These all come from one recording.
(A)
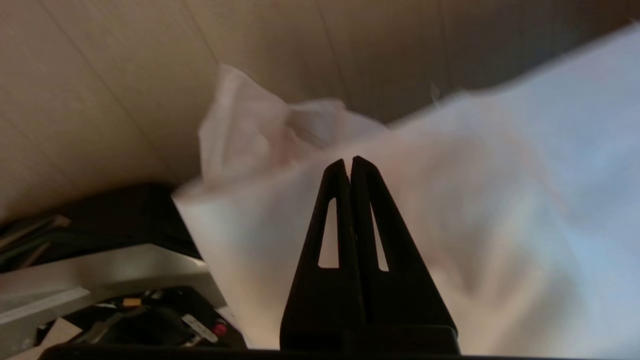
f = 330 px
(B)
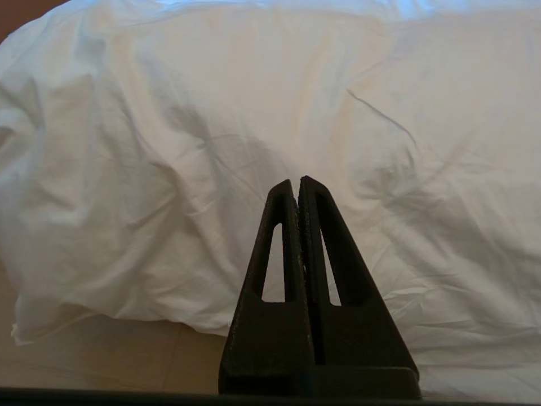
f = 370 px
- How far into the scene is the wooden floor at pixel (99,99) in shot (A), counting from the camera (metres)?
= 0.569
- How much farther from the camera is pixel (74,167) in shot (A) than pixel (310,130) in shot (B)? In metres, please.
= 0.246
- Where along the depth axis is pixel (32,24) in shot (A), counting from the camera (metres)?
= 0.494
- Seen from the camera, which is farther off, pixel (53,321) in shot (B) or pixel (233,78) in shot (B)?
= pixel (53,321) in shot (B)
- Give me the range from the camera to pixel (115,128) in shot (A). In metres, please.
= 0.603
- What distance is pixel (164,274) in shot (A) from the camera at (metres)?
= 0.488
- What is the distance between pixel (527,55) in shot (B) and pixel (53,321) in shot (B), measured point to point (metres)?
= 0.716
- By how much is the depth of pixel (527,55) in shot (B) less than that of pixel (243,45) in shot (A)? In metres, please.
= 0.099
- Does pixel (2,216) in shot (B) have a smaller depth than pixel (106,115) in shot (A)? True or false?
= True.
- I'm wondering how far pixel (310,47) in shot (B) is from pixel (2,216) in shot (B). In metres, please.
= 0.429
